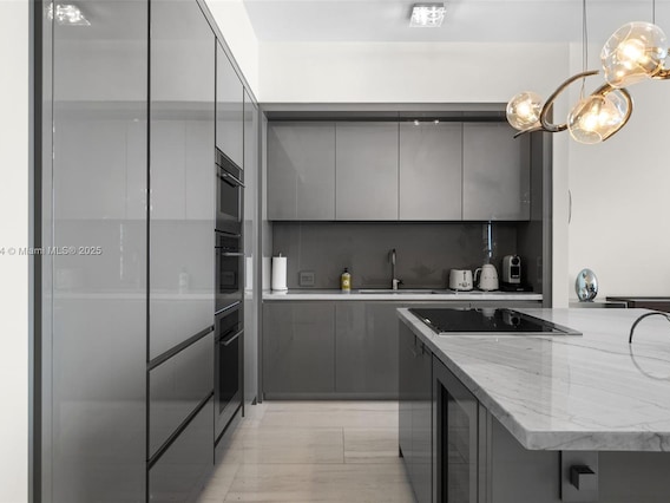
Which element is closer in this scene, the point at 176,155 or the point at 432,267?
the point at 176,155

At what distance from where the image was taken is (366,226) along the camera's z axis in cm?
430

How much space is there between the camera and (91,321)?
4.09ft

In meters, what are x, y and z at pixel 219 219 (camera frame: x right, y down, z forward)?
(-0.59, -0.17, 2.50)

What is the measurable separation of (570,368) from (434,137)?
117 inches

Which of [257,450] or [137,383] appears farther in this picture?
[257,450]

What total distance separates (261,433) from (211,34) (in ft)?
7.61

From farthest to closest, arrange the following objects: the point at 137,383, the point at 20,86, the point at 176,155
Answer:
the point at 176,155 → the point at 137,383 → the point at 20,86

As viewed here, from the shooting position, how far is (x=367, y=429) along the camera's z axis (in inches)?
126

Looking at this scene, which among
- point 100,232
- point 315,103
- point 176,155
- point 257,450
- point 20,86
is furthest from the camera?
point 315,103

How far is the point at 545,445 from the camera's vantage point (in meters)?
0.82

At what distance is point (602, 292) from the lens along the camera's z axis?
419cm

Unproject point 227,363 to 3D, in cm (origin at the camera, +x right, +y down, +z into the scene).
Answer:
(-60, 62, 272)

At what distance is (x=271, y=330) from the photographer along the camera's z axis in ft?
12.3

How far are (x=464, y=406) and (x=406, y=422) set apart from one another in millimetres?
1154

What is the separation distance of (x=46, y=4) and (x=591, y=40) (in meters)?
3.87

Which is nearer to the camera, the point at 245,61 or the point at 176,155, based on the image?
the point at 176,155

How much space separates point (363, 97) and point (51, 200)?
2.96 meters

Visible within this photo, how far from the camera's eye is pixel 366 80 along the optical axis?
12.2 feet

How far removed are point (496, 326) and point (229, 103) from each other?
183 cm

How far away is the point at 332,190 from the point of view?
394 centimetres

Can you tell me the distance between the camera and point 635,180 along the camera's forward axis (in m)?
4.23

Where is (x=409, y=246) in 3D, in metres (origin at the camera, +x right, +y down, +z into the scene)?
(0.65, -0.05, 4.30)
